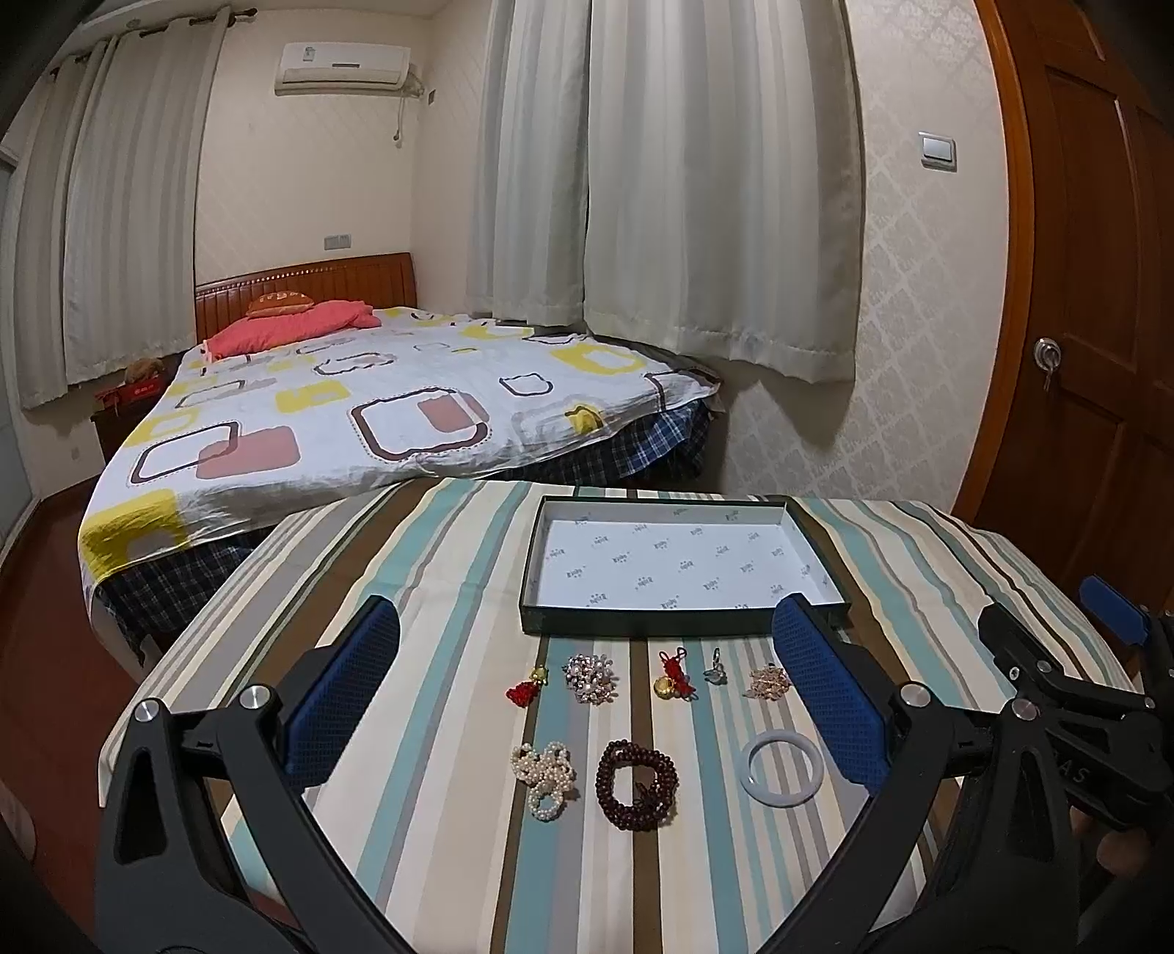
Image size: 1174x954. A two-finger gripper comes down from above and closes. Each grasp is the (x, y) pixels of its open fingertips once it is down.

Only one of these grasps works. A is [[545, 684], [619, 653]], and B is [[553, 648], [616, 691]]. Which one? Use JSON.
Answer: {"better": "A", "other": "slips"}

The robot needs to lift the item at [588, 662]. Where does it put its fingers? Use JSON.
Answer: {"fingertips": [[553, 677], [619, 671]]}

